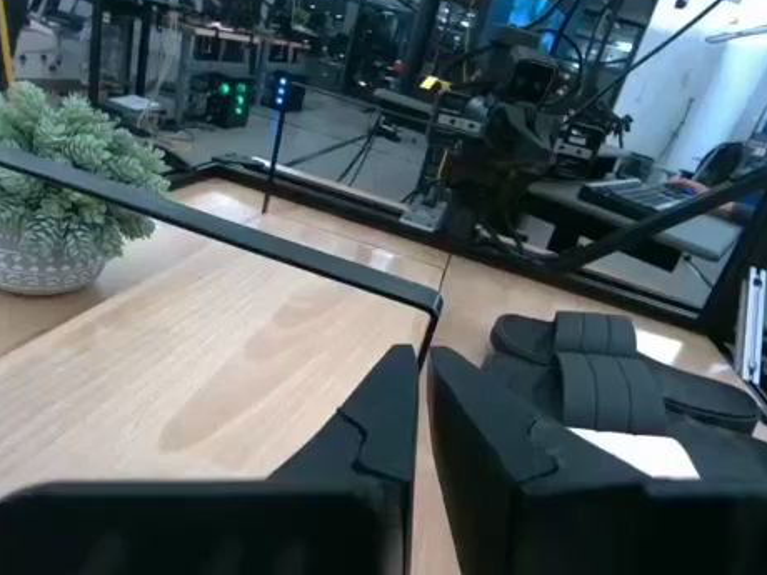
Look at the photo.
What's the distance between the gripper's fingertips and the black slide at pixel (589, 334) (centimeters)? Just the number.
39

